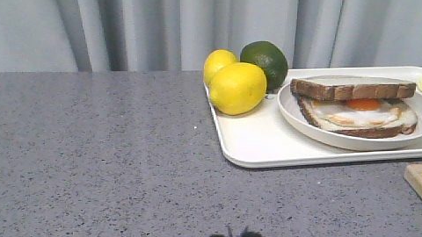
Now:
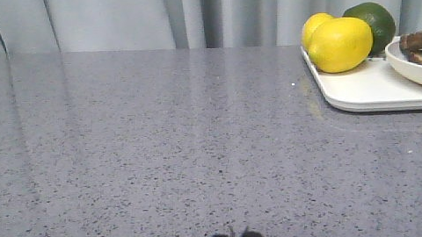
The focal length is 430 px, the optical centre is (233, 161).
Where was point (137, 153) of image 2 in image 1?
[40, 227]
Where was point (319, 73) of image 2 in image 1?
[220, 116]
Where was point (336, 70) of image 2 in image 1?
[235, 113]
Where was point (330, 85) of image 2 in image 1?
[228, 134]
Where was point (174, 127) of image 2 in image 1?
[78, 190]
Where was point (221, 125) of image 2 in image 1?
[124, 187]
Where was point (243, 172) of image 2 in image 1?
out of view
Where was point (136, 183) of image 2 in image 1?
out of view
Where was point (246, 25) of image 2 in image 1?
[151, 48]
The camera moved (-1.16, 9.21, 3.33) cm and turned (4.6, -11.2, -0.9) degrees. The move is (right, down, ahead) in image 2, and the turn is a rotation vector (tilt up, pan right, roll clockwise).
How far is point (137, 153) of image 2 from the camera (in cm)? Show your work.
In image 1: (40, 227)
Lens distortion: small
Without the rotation = (40, 227) rotated by (-4.6, 11.2, 0.9) degrees = (131, 255)
Parallax in y = 255 - 153 = 102 px
Pixels from centre = 255 - 161 = 94 px
Depth = (focal length * move down - pixels from centre * move ahead) / parallax = (430 * 9.21 - 94 * 3.33) / 102 = (3960.3 - 313.02) / 102 = 3647.28 / 102 = 35.8 cm
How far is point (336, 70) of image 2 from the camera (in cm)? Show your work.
In image 1: (235, 113)
Lens distortion: small
Without the rotation = (235, 113) rotated by (-4.6, 11.2, 0.9) degrees = (321, 148)
Parallax in y = 148 - 70 = 78 px
Pixels from centre = 148 - 161 = -13 px
Depth = (focal length * move down - pixels from centre * move ahead) / parallax = (430 * 9.21 - (-13) * 3.33) / 78 = (3960.3 - (-43.29)) / 78 = 4003.59 / 78 = 51.3 cm
